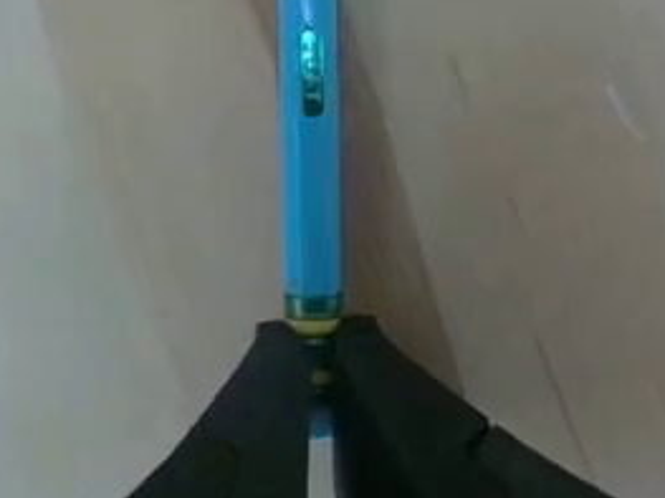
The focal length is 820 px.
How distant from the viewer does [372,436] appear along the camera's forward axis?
80mm

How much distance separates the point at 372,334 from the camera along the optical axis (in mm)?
92

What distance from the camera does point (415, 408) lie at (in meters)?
0.08

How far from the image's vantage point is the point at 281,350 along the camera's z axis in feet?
0.29

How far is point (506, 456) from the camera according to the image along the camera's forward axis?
2.84 inches

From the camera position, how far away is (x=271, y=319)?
3.61 inches

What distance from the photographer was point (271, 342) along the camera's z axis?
0.297 ft

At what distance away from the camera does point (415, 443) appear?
7.4 centimetres

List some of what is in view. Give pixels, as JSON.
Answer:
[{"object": "light blue pencil", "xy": [304, 31]}]
